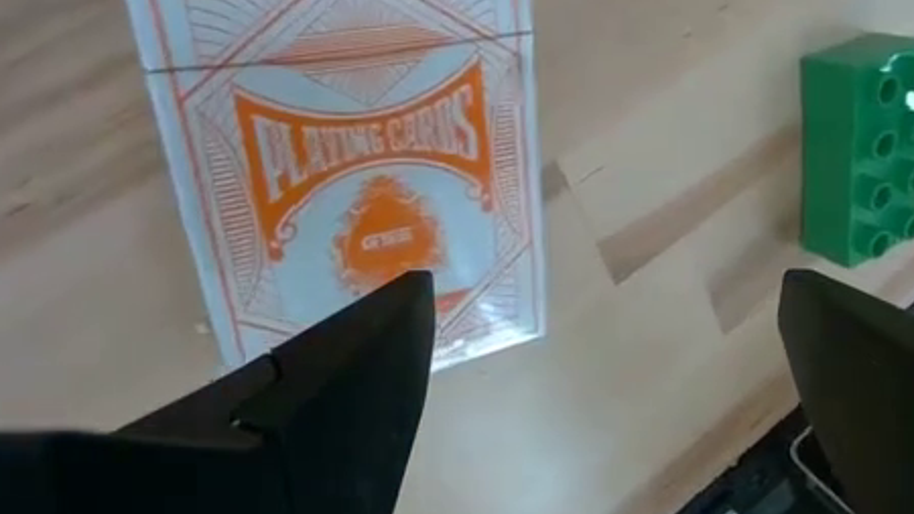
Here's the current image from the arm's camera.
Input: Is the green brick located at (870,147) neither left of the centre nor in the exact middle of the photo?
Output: Yes.
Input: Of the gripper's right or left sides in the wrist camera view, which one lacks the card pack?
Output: Right.
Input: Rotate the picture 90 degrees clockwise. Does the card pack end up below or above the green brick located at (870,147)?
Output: Above.
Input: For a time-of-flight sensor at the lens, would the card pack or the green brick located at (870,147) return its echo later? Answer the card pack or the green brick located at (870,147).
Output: The green brick.
